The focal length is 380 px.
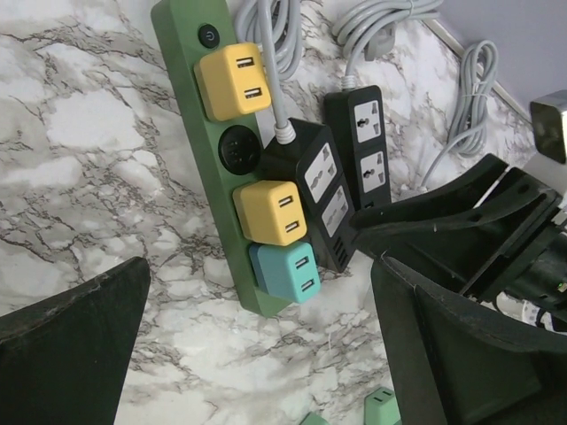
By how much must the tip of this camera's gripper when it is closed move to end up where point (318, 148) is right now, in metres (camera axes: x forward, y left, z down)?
(0.117, -0.032, -0.065)

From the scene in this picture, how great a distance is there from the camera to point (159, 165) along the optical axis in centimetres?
27.6

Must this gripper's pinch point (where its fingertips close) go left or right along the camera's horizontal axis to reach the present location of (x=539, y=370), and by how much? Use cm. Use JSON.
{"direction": "right", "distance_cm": 4.7}

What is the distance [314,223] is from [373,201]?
118mm

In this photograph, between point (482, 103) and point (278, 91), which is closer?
point (278, 91)

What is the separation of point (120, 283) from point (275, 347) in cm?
26.7

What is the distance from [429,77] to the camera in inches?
19.84

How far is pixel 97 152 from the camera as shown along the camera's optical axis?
249mm

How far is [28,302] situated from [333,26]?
351 mm

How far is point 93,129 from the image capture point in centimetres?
24.7

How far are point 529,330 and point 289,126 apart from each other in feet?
0.66

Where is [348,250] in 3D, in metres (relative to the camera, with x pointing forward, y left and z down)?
(0.366, -0.062, 0.036)

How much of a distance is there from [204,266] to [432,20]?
442 mm

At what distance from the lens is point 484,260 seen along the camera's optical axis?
0.26 m

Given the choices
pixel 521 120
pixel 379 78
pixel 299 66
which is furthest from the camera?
pixel 521 120

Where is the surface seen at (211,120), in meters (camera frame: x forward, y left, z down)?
(0.263, 0.050, -0.063)

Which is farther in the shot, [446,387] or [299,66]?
[299,66]

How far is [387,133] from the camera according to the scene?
0.45m

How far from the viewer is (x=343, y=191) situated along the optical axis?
0.32 m

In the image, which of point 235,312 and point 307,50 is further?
point 307,50

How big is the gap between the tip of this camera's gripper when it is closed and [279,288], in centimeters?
13.2

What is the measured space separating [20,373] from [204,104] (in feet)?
0.72

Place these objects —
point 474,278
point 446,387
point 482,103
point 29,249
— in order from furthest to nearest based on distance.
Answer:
point 482,103, point 474,278, point 29,249, point 446,387

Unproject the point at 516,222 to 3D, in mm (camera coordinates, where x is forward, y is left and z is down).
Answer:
(244, -149, 7)

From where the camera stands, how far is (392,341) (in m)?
0.13

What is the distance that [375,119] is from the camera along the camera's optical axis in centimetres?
37.5

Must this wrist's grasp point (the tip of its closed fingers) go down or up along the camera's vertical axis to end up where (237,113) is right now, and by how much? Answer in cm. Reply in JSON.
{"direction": "up", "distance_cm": 8.1}
